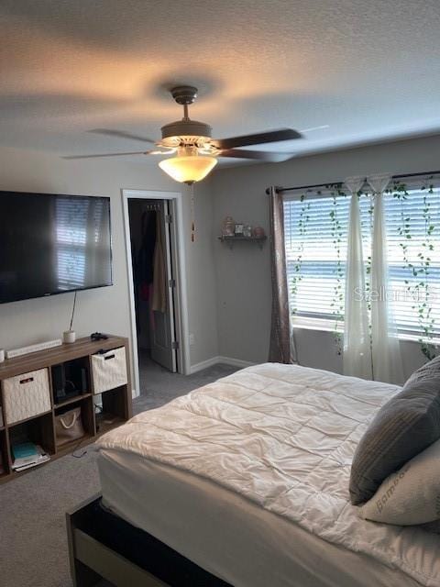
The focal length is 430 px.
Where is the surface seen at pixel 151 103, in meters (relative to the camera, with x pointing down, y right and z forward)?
(-1.03, -0.37, 2.33)

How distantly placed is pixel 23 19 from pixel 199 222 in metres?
3.74

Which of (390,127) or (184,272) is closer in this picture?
(390,127)

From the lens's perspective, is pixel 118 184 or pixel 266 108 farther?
pixel 118 184

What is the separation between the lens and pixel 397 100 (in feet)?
8.24

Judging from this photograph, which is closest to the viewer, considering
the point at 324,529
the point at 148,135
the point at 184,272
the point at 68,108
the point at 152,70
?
the point at 324,529

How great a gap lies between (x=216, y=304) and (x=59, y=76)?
12.3 ft

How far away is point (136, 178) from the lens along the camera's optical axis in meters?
4.32

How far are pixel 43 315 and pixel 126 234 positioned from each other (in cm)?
113

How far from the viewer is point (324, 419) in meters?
2.19

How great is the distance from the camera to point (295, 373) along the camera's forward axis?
2891 mm

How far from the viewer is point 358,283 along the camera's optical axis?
160 inches

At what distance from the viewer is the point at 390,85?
223 centimetres

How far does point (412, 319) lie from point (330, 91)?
2398mm

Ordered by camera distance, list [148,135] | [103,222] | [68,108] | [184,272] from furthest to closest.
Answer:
[184,272] → [103,222] → [148,135] → [68,108]

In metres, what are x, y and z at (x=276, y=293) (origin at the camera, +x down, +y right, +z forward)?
(0.00, 0.60, 4.61)

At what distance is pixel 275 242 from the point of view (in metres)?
4.54

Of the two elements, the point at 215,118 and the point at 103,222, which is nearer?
the point at 215,118

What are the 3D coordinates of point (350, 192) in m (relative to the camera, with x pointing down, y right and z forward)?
(-0.96, 1.23, 4.05)

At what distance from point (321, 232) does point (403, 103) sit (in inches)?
72.5

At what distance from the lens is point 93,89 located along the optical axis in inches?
81.8

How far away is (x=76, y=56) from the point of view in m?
1.70

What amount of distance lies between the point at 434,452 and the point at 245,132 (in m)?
2.51
